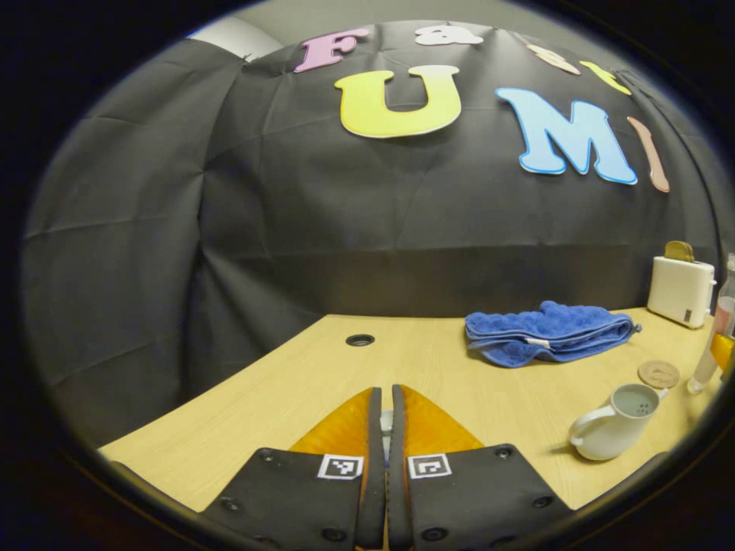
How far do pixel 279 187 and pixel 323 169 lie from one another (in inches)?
4.92

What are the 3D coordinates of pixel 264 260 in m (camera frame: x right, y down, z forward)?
(-0.277, -0.046, 0.618)

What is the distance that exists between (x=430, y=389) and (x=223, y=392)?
0.292 meters

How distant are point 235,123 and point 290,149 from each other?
0.281 metres

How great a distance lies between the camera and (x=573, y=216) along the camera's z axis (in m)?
0.395

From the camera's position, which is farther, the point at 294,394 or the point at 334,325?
the point at 334,325

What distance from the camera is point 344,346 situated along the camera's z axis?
17.44 inches

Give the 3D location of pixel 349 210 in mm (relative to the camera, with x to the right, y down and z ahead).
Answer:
(-42, -170, 541)

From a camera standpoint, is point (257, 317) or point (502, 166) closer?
point (502, 166)

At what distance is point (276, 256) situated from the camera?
0.609 metres

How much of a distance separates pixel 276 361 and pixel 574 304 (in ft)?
2.170

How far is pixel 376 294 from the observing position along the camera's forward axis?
1.916 feet

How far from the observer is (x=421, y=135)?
47.3 centimetres

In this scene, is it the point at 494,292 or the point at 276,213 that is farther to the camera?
the point at 276,213

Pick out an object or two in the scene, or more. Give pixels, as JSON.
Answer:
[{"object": "water bottle", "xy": [718, 330]}]

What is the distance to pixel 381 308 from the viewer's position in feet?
1.947

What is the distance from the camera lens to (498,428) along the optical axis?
0.596 feet

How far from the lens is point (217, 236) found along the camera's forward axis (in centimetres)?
60.5
